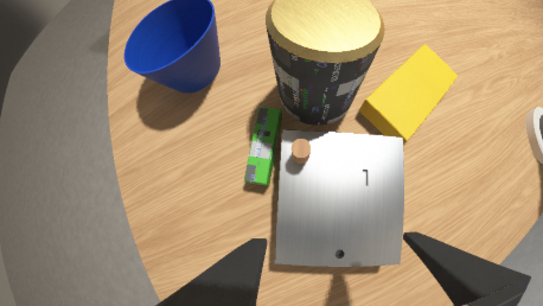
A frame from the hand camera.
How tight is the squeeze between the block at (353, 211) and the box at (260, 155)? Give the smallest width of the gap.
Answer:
0.7 centimeters
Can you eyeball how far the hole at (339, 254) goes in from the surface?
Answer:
1.3 centimeters
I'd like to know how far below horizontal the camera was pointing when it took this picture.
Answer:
75°
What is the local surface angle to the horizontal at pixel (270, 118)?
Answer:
1°
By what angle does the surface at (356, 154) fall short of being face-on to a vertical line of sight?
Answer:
0°
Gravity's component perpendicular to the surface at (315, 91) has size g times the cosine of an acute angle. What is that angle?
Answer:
90°
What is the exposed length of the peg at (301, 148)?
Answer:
2.1 centimeters
